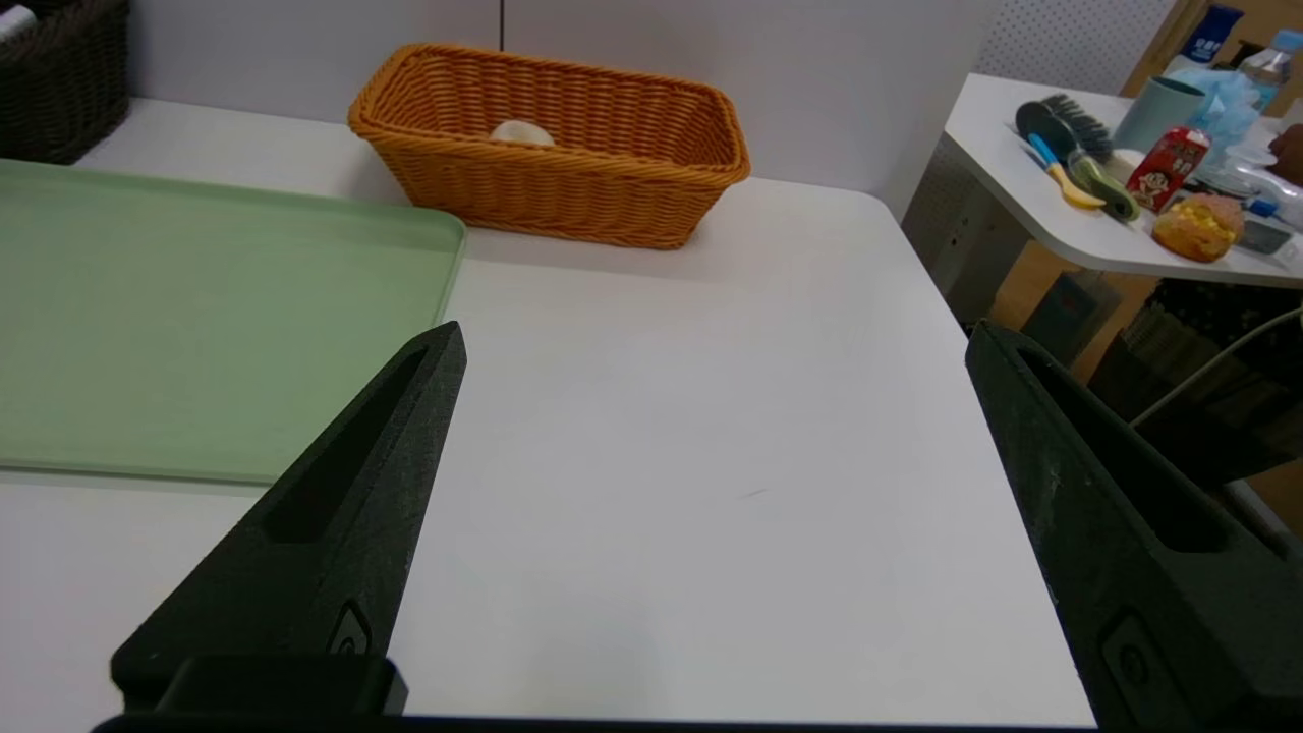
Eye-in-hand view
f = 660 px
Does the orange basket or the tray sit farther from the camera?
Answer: The orange basket
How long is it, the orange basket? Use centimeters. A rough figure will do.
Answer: 28 cm
